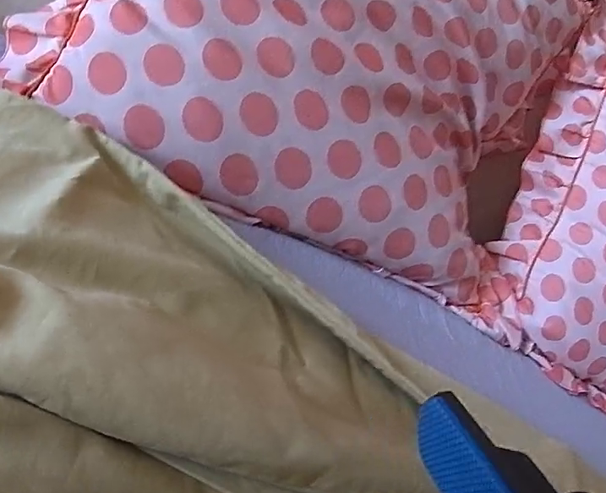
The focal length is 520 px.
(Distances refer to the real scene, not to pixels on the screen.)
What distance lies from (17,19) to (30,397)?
31.8cm

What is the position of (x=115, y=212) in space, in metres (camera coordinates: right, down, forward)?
(-0.101, -0.019, 0.268)

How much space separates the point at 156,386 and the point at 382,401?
0.136 m

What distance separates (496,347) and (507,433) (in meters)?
0.168

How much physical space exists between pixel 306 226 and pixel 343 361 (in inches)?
5.25

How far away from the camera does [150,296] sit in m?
0.237

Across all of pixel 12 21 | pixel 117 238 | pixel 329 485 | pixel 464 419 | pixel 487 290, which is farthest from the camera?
pixel 487 290

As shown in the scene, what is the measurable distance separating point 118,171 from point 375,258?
0.214m

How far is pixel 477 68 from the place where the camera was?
43.7 cm

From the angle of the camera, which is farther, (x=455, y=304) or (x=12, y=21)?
(x=455, y=304)

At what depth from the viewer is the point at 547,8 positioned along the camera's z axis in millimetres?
441

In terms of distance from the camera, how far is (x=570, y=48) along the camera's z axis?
0.495m

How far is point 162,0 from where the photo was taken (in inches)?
12.49

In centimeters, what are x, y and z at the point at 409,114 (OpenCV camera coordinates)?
(9.0, -10.8, 41.5)

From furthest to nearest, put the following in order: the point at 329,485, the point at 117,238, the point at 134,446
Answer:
the point at 117,238 > the point at 329,485 > the point at 134,446

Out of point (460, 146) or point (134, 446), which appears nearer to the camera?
point (134, 446)

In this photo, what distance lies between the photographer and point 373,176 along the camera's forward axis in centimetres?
38.9

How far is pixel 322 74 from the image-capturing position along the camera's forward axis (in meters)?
0.363

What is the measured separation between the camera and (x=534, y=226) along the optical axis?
531mm

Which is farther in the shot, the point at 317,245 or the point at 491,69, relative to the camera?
the point at 491,69

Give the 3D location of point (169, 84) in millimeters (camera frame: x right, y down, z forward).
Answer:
(-85, -107, 321)

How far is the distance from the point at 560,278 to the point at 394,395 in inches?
12.36

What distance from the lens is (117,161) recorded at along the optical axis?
0.302 metres
